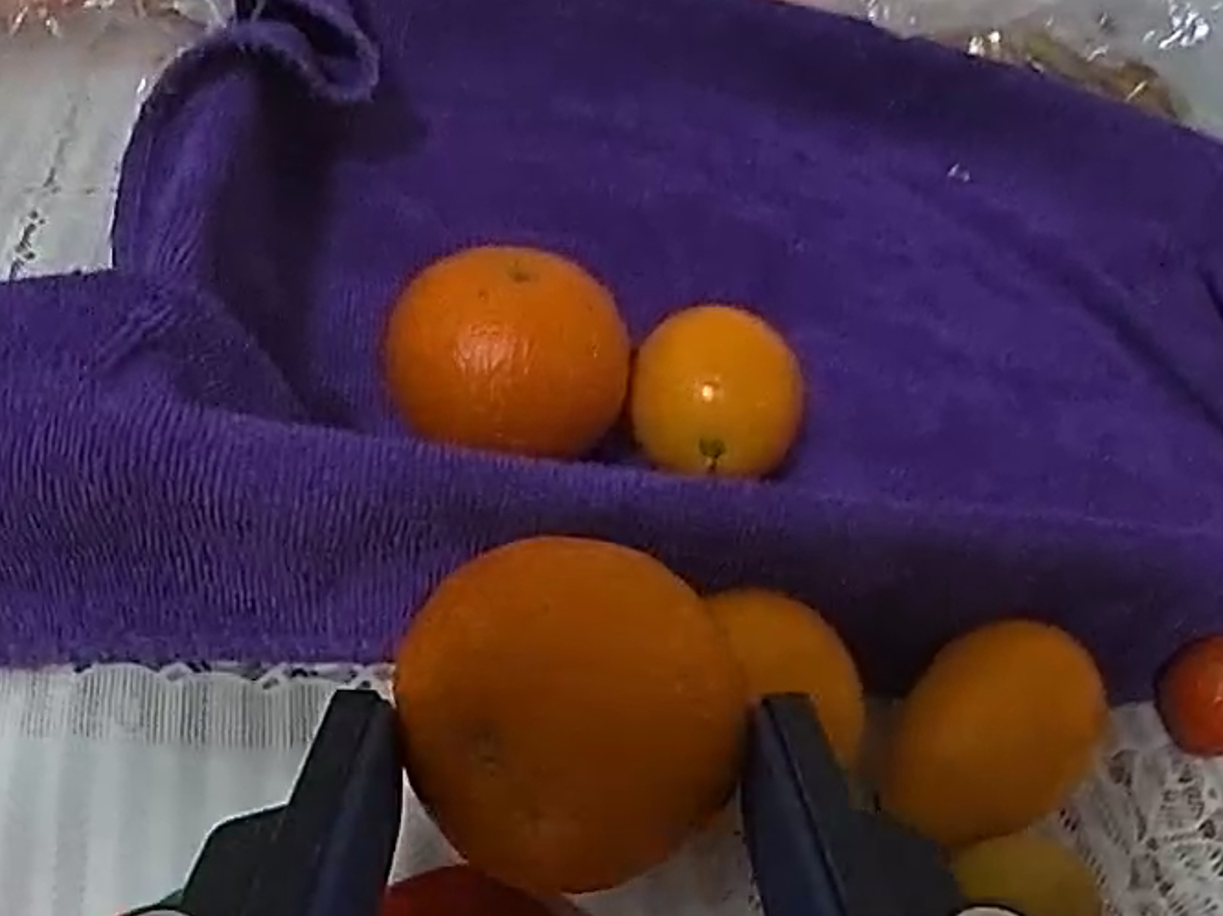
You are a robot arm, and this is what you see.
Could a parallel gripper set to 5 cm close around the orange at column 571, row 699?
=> yes
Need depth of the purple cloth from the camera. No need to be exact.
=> The purple cloth appears at a camera distance of 29 cm.
